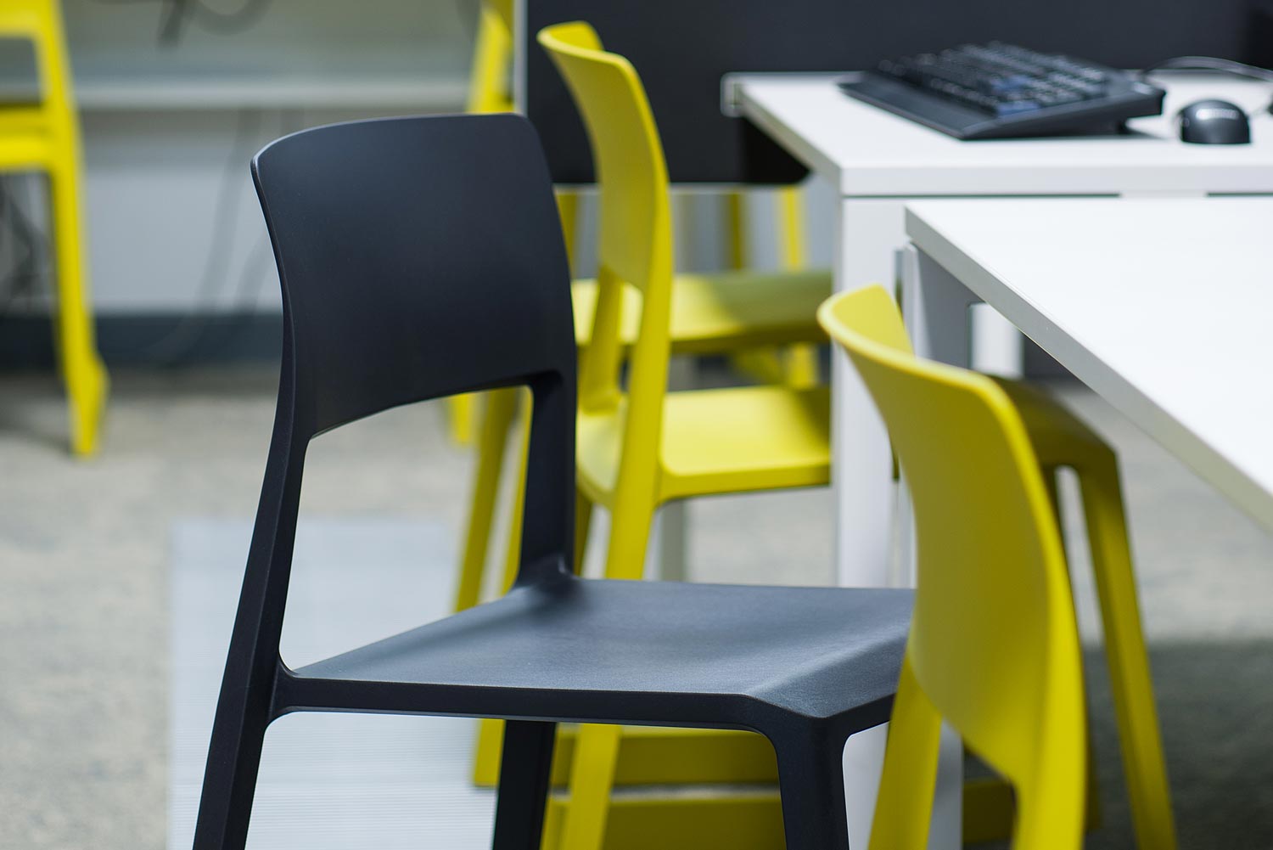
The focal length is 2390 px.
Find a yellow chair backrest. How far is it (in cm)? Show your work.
Pixel: (623, 216)
Edge pixels: (588, 25), (646, 435)
Span in pixels = √((646 − 588)² + (435 − 25)²) = 414 px
Physical span ≈ 38.8 cm
Depth = focal length × physical span / span in pixels = 2390 × 38.8 / 414 = 224.0 cm
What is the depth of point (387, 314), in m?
1.912
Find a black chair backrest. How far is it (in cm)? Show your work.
Pixel: (415, 298)
Edge pixels: (415, 119), (522, 577)
Span in pixels = √((522 − 415)² + (577 − 119)²) = 470 px
Physical span ≈ 38.4 cm
Depth = focal length × physical span / span in pixels = 2390 × 38.4 / 470 = 195.3 cm
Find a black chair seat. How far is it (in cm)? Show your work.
Pixel: (647, 649)
Edge pixels: (295, 674), (901, 644)
Span in pixels = √((901 − 295)² + (674 − 644)²) = 607 px
Physical span ≈ 47.4 cm
Depth = focal length × physical span / span in pixels = 2390 × 47.4 / 607 = 186.6 cm
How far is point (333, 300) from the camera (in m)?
1.856
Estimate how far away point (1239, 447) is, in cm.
143.8
